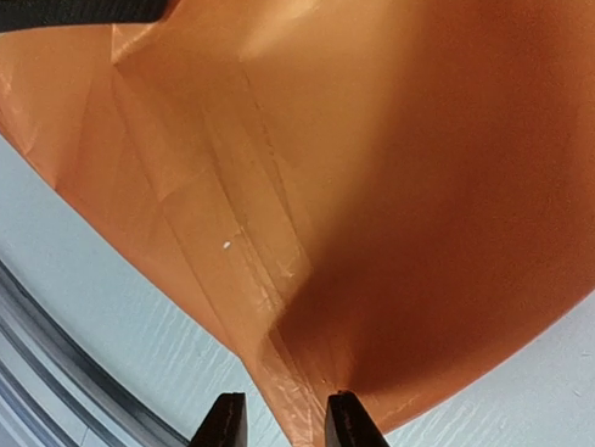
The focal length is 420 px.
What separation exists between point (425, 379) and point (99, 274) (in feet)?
0.49

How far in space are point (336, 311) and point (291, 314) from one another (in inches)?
0.62

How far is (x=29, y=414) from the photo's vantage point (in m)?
0.19

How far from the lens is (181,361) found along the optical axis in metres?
0.17

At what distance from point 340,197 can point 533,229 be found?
0.07 meters

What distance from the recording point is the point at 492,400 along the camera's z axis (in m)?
0.14

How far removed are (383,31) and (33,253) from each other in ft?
0.67

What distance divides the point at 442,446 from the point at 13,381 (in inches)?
8.96

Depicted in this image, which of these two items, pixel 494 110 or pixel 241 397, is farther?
pixel 494 110

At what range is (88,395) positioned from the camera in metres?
0.18

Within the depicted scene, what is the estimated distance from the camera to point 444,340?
13.1 centimetres

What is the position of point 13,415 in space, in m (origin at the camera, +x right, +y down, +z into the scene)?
(-0.170, 0.120, 0.197)

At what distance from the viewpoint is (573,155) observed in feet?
0.38

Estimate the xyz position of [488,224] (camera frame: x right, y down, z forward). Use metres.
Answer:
(0.063, 0.001, 0.128)

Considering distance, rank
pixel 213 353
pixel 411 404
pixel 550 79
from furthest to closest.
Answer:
pixel 213 353 > pixel 411 404 > pixel 550 79

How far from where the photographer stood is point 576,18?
11.1 cm

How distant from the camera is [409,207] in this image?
0.441 feet

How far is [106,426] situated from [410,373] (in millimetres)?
147

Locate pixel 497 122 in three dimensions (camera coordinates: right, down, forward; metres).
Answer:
(0.066, -0.032, 0.124)

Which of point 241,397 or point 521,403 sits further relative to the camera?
point 521,403

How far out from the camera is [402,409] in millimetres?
139

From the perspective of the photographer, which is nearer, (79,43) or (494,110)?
(494,110)

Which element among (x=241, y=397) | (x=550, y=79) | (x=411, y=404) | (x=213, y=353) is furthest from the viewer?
(x=213, y=353)
